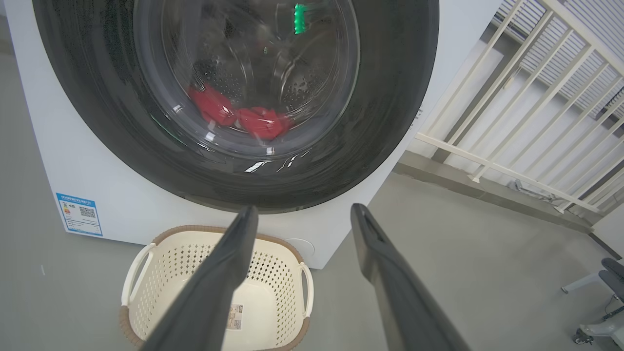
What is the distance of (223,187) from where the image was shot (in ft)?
1.403

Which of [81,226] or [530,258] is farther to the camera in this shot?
[530,258]

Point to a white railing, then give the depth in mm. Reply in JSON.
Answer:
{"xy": [512, 122], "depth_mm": 1339}

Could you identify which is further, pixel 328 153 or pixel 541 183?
pixel 541 183

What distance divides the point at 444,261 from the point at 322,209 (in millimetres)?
793

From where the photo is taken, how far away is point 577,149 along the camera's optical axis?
4.628 feet

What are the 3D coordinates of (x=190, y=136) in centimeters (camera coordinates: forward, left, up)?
(38.8, 20.1, 8.3)

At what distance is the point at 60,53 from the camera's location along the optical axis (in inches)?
9.51

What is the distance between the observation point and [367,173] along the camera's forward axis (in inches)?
16.02

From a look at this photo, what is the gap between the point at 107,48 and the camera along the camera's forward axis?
10.71 inches

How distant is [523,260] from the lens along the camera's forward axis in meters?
1.241

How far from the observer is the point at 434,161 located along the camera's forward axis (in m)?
1.553

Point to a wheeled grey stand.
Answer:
(604,329)

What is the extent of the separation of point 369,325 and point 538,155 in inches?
63.98

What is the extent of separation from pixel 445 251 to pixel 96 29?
1.258m

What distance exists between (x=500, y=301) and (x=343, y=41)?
1.166 metres

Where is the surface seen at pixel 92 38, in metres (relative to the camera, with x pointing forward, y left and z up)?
(0.256, 0.251, 0.170)

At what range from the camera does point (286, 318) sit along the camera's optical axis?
0.495 m

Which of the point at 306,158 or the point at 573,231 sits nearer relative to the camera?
the point at 306,158
